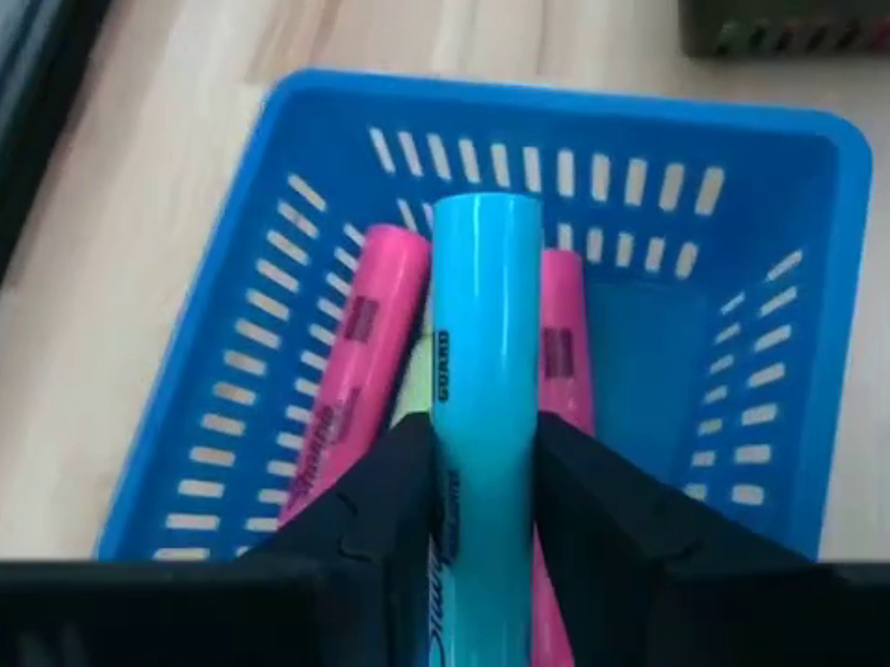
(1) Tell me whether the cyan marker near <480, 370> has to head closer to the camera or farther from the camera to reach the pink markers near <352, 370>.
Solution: farther
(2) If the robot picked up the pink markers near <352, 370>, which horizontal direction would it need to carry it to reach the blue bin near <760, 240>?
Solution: right
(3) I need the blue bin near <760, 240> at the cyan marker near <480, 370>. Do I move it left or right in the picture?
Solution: left
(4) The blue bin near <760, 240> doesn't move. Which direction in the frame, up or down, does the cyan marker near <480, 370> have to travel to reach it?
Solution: up
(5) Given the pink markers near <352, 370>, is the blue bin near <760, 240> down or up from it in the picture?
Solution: up
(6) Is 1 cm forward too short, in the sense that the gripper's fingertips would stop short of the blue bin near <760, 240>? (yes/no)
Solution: yes
